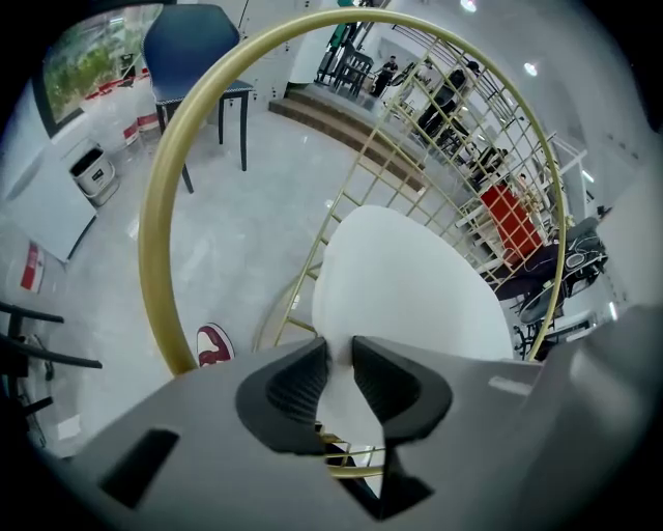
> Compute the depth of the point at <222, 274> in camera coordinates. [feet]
1.6 ft or so.
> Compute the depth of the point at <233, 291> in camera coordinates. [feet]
1.6 ft or so.
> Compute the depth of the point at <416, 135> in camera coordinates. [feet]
6.7 ft or so.
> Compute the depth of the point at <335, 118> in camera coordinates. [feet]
4.3 ft or so.
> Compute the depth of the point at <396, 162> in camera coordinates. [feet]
4.6 ft or so.
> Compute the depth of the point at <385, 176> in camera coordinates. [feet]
4.4 ft or so.
